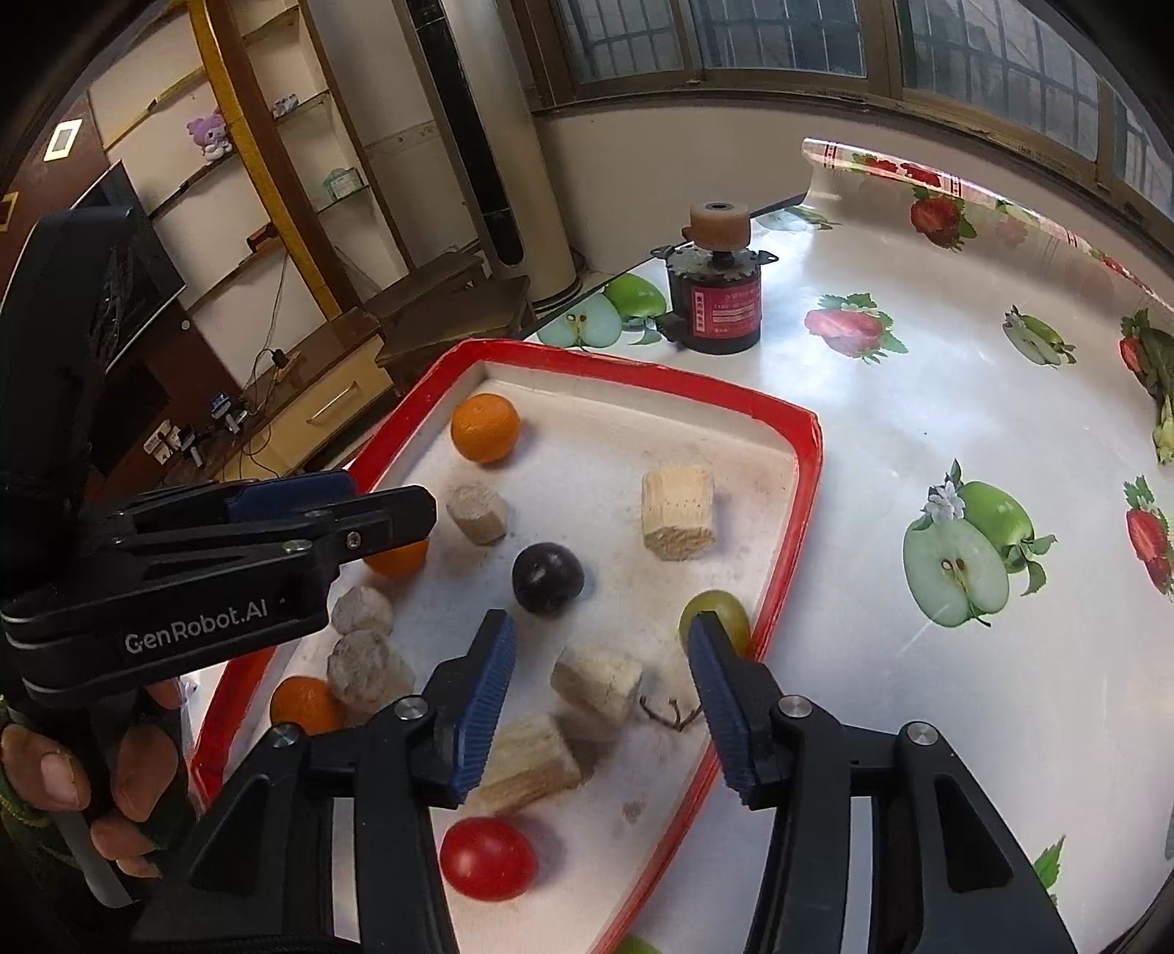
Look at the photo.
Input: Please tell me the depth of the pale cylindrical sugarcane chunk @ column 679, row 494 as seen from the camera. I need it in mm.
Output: Approx. 166 millimetres.
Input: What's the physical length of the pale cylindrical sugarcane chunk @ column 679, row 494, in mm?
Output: Approx. 37 millimetres.
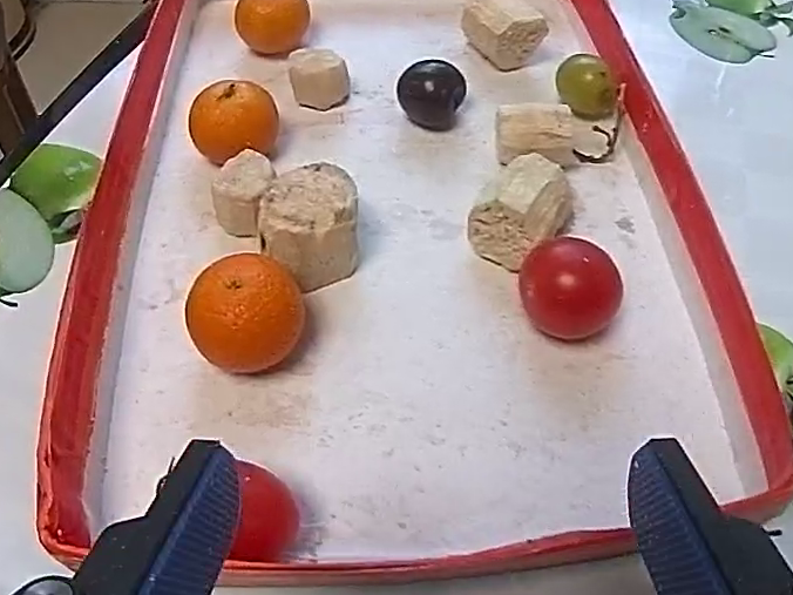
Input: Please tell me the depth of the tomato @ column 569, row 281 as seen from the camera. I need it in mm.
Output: Approx. 212 millimetres.
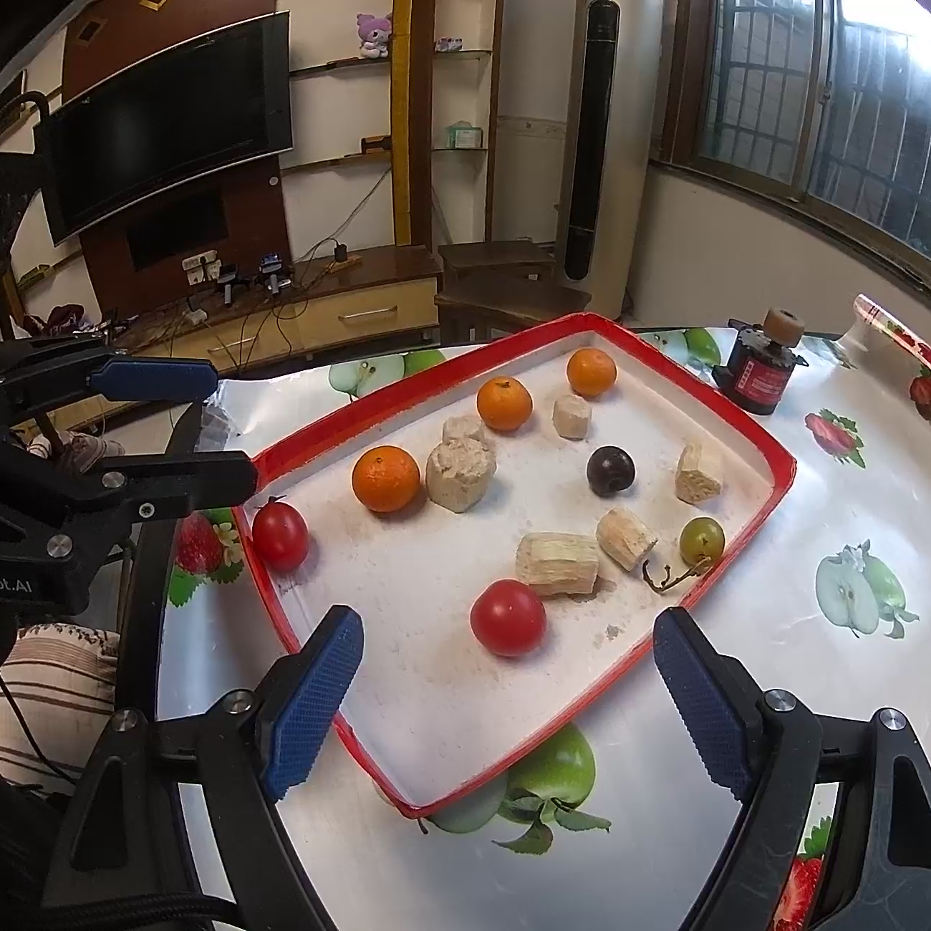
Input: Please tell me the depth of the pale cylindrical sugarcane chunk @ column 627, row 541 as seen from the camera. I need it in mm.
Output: Approx. 208 millimetres.
